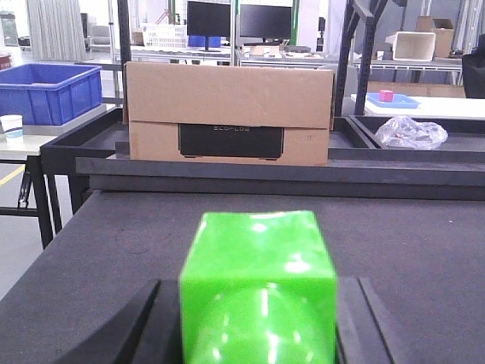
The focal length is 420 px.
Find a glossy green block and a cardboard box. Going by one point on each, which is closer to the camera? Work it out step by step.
Glossy green block: at (258, 248), depth ≈ 9.4 cm
Cardboard box: at (230, 116), depth ≈ 94.0 cm
Comparison: 9.4 < 94.0
Closer: glossy green block
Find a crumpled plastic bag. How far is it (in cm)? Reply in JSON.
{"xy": [411, 132], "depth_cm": 167.0}
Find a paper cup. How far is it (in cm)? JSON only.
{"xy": [12, 127], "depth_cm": 138.3}
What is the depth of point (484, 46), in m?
2.759
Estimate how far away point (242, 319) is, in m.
0.079
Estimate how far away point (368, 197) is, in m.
1.001
